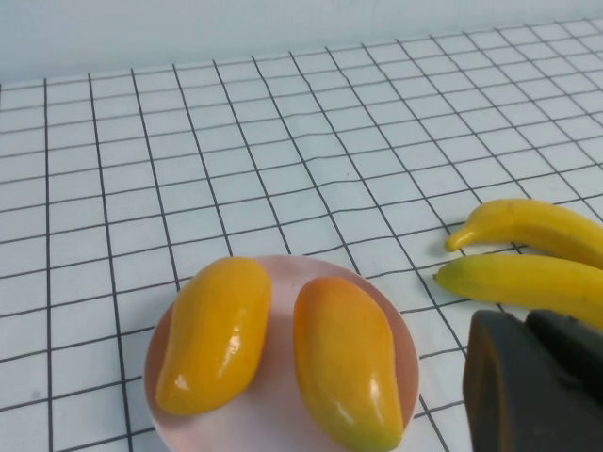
What displacement of the pink plate at (284, 414), in camera-frame left/right, up/down and forward/back, would make it coincide with the mangoes at (215, 334)? (in centimetres) Positive means left and up and forward.
Answer: [4.2, 5.7, -2.2]
Is the mangoes less broad than 4cm? (Y/N)
Answer: N.
